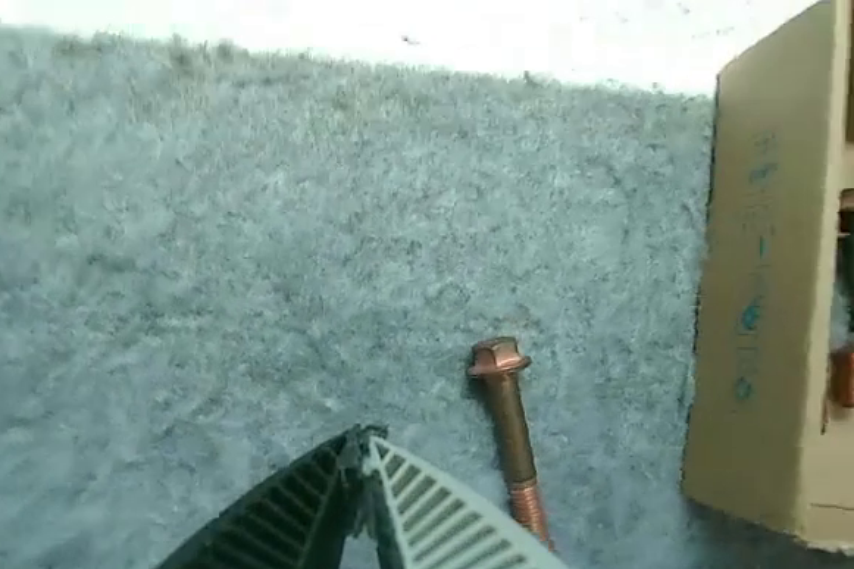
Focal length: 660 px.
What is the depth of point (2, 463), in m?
0.192
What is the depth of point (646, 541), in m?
0.229
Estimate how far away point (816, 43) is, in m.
0.190
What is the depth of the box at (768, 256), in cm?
20.2
